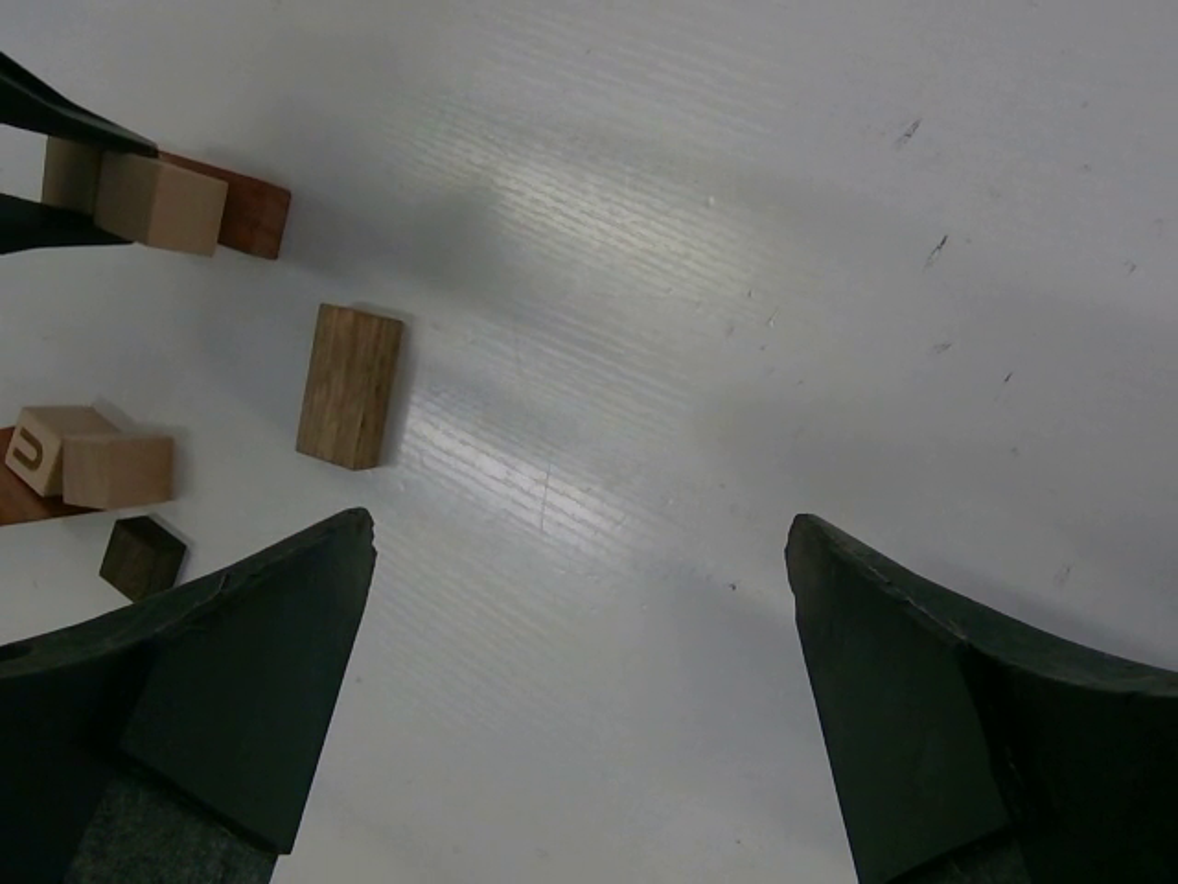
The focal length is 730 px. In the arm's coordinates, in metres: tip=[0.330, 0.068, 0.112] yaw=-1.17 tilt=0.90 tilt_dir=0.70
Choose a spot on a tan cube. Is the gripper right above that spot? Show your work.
Tan cube: at (70, 164)
Where the gripper would land: (694, 484)
Error right in the picture ≈ -0.218 m
Error up in the picture ≈ 0.115 m
Picture right, in the arm's axes = (cos(yaw), sin(yaw)) = (cos(-1.17), sin(-1.17)) = (0.390, -0.921)
Picture up, in the arm's axes = (-sin(yaw), cos(yaw)) = (0.921, 0.390)
Move = error right · picture right + error up · picture up = -0.218 · (0.390, -0.921) + 0.115 · (0.921, 0.390) = (0.021, 0.246) m
Goal = tip + move = (0.330, 0.068) + (0.021, 0.246) = (0.351, 0.314) m
Distance to move = √(0.021² + 0.246²) = 0.247 m
Lined up (within 0.02 m)? 0.247 ≥ 0.02, so no
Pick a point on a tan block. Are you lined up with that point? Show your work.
Tan block: at (43, 431)
Where the gripper would land: (694, 484)
Error right in the picture ≈ -0.280 m
Error up in the picture ≈ 0.016 m
Picture right, in the arm's axes = (cos(yaw), sin(yaw)) = (cos(-1.17), sin(-1.17)) = (0.390, -0.921)
Picture up, in the arm's axes = (-sin(yaw), cos(yaw)) = (0.921, 0.390)
Move = error right · picture right + error up · picture up = -0.280 · (0.390, -0.921) + 0.016 · (0.921, 0.390) = (-0.094, 0.264) m
Goal = tip + move = (0.330, 0.068) + (-0.094, 0.264) = (0.236, 0.332) m
Distance to move = √((-0.094)² + 0.264²) = 0.280 m
Lined up (within 0.02 m)? 0.280 ≥ 0.02, so no
